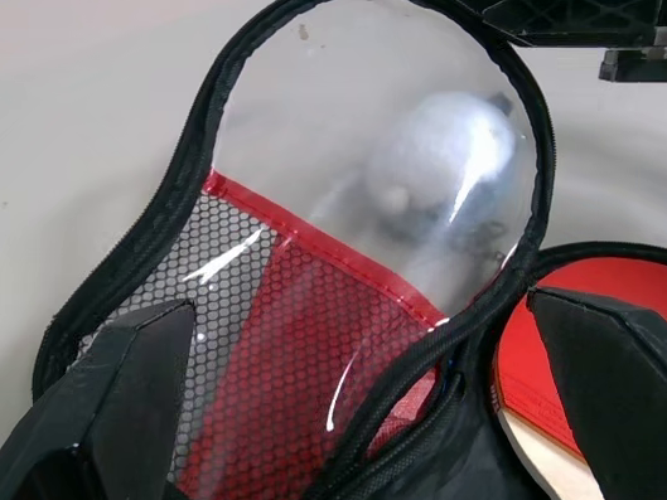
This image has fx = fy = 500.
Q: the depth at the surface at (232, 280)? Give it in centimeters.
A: Roughly 18.5 cm
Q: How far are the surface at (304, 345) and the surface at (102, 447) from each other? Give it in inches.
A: Roughly 4.6 in
